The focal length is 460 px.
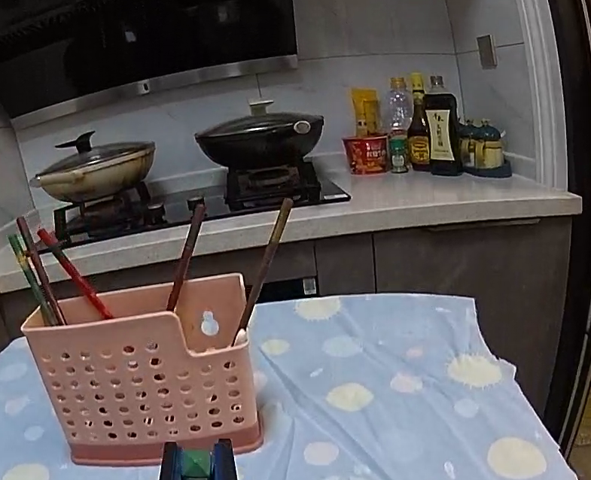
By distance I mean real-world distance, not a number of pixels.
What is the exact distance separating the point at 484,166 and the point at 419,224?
418mm

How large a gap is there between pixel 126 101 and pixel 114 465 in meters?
1.230

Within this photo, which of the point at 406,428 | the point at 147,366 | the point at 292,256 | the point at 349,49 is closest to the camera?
the point at 147,366

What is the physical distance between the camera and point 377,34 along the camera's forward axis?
1.394 m

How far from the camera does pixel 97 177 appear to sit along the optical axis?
103.5cm

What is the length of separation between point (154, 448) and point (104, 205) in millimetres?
900

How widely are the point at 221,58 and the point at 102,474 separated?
119.5 cm

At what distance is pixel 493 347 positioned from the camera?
1049 mm

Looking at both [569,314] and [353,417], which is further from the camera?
[569,314]

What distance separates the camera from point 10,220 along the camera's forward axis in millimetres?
1213

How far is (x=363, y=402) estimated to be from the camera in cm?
43.7

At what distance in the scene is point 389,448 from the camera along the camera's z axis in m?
0.369

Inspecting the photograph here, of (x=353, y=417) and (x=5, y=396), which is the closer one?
(x=353, y=417)

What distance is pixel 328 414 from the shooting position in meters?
0.421

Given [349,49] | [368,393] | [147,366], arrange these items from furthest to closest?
[349,49] → [368,393] → [147,366]

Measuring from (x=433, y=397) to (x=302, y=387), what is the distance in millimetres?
138

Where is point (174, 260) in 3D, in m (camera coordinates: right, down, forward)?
(-0.238, 0.039, 0.901)

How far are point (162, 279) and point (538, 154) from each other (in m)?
0.956

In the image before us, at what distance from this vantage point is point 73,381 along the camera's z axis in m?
0.344

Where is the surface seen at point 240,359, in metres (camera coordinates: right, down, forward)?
(-0.043, 0.095, 0.362)

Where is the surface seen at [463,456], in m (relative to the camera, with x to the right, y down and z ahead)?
(0.152, 0.173, 0.351)

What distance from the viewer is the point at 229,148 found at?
1094 mm
